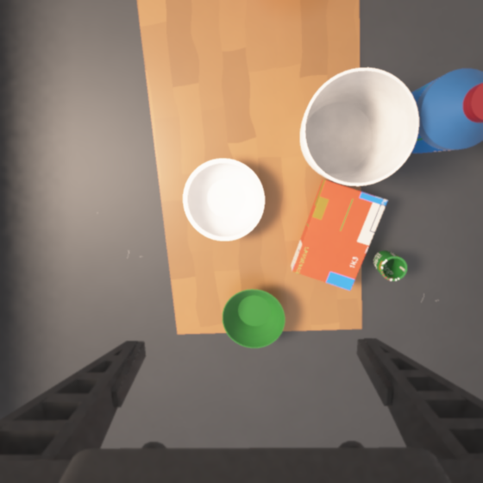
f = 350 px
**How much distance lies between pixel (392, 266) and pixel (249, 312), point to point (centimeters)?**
19.4

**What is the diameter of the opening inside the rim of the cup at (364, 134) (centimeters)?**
9.5

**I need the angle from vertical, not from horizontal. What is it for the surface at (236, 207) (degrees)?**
89

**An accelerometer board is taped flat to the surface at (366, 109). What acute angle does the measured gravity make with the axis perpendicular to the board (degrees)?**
84

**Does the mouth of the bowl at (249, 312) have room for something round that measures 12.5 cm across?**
nope

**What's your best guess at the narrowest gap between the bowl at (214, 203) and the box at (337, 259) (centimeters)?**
5.7

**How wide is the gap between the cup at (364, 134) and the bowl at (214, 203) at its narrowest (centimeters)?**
5.8

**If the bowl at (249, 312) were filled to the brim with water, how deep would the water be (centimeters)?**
2.6

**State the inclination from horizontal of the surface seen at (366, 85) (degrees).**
88

